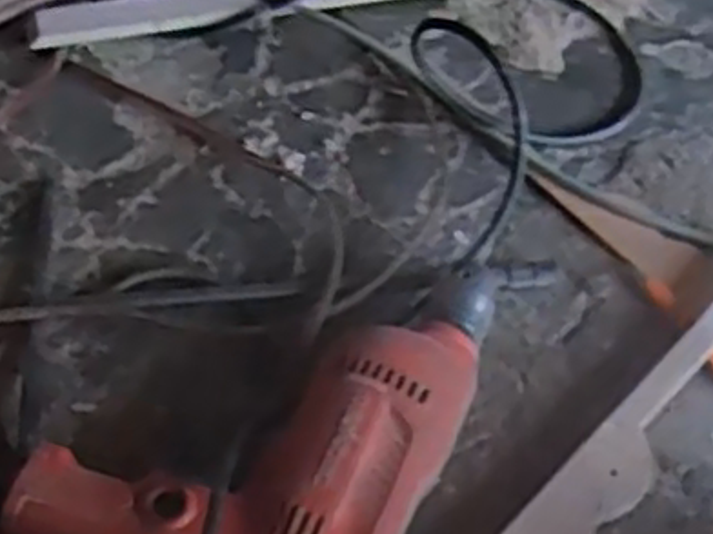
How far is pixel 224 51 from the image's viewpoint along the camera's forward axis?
0.792 metres

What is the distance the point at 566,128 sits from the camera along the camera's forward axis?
762mm

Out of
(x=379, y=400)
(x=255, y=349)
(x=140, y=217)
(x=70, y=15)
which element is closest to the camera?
(x=379, y=400)

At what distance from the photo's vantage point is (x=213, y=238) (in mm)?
703

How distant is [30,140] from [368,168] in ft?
0.668

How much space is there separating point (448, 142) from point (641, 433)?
9.20 inches

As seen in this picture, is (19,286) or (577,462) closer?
(577,462)

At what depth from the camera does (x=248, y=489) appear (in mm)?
537

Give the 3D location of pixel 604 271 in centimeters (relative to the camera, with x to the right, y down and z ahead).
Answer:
(13.8, 0.3, 67.9)

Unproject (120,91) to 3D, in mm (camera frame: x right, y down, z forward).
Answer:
(-147, -110, 772)

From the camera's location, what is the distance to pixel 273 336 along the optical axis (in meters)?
0.629

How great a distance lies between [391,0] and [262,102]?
0.400ft

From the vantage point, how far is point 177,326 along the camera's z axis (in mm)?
656

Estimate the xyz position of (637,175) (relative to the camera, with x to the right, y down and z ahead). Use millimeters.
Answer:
(168, -55, 735)

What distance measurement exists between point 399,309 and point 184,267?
0.419 ft

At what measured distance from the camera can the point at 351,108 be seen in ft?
2.512

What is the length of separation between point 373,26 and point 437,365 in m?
0.302

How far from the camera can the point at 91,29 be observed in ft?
2.579

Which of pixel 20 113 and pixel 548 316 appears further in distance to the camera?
pixel 20 113

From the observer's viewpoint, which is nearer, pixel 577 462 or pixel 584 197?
pixel 577 462

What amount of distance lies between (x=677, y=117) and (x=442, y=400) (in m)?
0.298

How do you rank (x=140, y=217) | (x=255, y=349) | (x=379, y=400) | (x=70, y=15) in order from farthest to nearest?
(x=70, y=15)
(x=140, y=217)
(x=255, y=349)
(x=379, y=400)

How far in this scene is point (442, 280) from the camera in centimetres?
65.6
